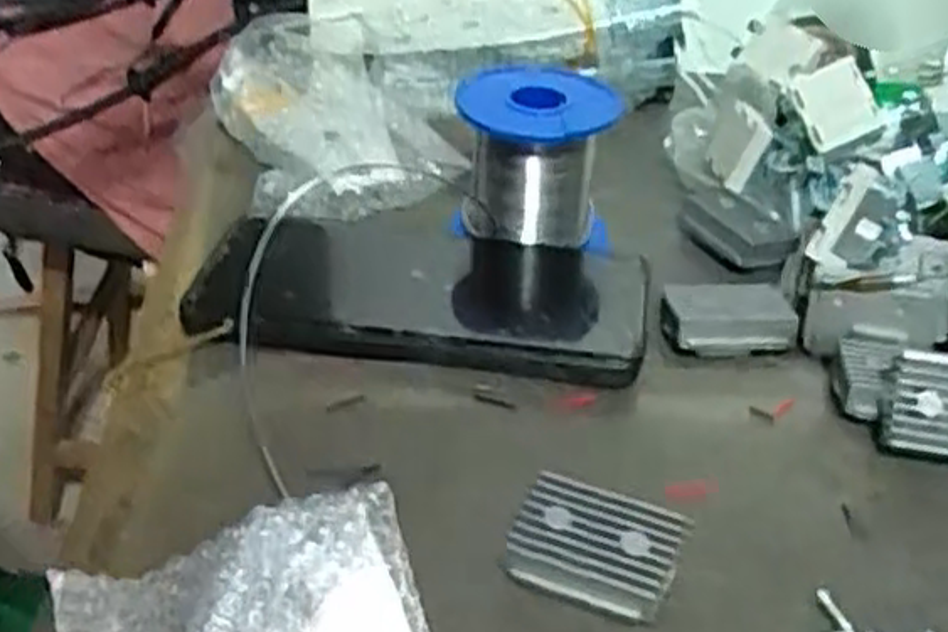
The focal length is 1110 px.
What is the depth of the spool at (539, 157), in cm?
45.2
